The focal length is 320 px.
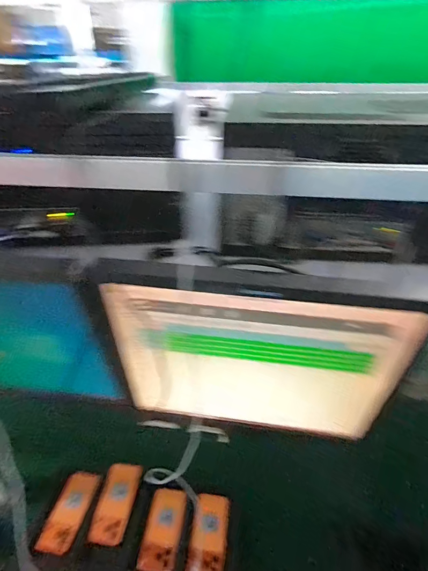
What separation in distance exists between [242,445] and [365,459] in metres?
0.298

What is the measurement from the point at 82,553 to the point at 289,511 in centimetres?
46.9

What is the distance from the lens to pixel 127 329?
0.388 meters

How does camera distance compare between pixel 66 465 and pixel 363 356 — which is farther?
pixel 66 465

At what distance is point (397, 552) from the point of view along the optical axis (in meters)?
0.570

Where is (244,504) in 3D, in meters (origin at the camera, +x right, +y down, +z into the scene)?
(0.073, 0.520, 0.759)

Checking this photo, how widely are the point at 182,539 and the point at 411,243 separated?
77.4 cm

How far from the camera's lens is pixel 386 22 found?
0.999m

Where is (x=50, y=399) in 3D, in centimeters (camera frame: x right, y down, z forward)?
(-42.1, 29.1, 82.2)

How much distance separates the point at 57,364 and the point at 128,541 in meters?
0.442

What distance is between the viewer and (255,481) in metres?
0.778

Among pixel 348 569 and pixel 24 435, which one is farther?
pixel 24 435

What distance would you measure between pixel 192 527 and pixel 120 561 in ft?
0.557

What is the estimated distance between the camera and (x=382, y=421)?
26.01 inches

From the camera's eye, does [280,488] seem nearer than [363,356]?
No

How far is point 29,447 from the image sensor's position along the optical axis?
81.5 cm

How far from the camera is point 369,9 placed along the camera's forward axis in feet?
3.279

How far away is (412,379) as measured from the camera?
2.080 ft

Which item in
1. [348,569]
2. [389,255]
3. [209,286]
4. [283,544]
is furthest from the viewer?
[283,544]

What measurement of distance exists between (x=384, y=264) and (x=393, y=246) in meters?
0.028

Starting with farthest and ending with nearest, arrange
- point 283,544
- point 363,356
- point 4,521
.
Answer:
1. point 4,521
2. point 283,544
3. point 363,356

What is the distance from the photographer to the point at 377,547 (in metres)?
0.597

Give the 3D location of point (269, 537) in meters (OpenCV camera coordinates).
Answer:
(0.122, 0.553, 0.701)
